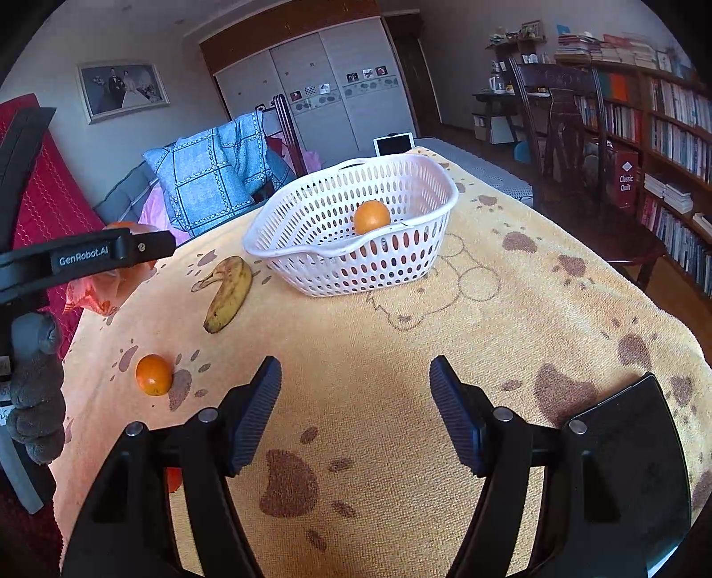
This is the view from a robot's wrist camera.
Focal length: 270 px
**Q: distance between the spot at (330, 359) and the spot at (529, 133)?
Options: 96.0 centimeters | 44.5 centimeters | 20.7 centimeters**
96.0 centimeters

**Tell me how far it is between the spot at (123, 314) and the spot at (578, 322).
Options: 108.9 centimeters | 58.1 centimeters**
58.1 centimeters

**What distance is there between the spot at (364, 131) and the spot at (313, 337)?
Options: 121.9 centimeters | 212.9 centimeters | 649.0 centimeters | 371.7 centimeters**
371.7 centimeters

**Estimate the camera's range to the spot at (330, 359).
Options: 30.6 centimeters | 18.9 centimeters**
18.9 centimeters

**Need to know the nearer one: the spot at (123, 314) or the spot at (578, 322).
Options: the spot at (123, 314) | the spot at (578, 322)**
the spot at (578, 322)

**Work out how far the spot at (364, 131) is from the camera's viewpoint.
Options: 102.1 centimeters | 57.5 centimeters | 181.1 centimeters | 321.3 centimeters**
321.3 centimeters

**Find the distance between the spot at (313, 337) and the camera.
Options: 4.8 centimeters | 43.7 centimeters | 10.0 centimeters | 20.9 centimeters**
20.9 centimeters

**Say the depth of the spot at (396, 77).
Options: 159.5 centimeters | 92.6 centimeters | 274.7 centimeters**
274.7 centimeters

